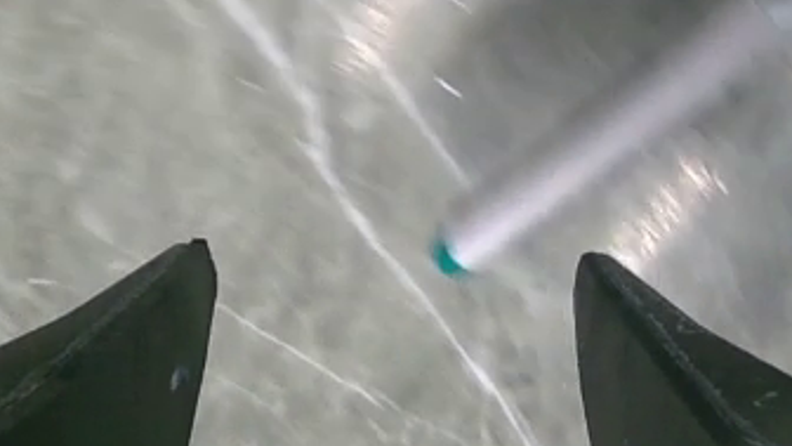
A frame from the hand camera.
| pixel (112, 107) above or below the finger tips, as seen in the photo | above |
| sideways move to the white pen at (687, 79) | right: 5.9 cm |
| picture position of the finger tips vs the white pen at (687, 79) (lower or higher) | lower |
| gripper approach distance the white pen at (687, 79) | 5.7 cm |
